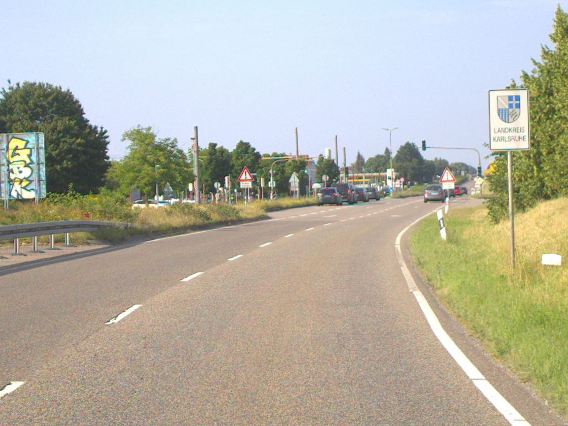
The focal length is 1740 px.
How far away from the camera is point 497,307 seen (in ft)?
65.2

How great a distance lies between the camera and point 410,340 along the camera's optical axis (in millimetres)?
17366

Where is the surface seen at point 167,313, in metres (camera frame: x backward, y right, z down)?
(-20.69, -1.38, 1.19)

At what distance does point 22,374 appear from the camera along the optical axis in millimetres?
13933

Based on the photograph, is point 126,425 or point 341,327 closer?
point 126,425

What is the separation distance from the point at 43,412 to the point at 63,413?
0.43ft

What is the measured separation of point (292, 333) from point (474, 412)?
6.17m

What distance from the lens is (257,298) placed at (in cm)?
2337

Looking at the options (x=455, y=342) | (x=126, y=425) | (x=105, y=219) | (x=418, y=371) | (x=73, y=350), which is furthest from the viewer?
(x=105, y=219)

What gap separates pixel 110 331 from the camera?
18.2 metres

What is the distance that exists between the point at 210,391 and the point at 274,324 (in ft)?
20.5

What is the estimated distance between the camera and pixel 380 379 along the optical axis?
45.8 ft

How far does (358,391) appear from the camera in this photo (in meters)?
13.1

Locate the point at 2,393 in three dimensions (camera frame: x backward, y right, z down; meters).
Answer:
(-12.59, -2.04, 1.30)

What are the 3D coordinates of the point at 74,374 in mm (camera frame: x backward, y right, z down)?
(-13953, -1682, 1291)

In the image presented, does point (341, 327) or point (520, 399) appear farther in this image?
point (341, 327)

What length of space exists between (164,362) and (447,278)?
524 inches

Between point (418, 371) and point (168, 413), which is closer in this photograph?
point (168, 413)

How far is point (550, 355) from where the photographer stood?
46.8 ft

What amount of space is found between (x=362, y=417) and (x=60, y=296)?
12323mm

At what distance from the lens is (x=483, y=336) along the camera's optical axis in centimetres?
1797

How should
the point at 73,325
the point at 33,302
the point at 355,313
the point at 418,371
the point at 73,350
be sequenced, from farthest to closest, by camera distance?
the point at 33,302
the point at 355,313
the point at 73,325
the point at 73,350
the point at 418,371

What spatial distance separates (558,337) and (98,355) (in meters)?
4.09
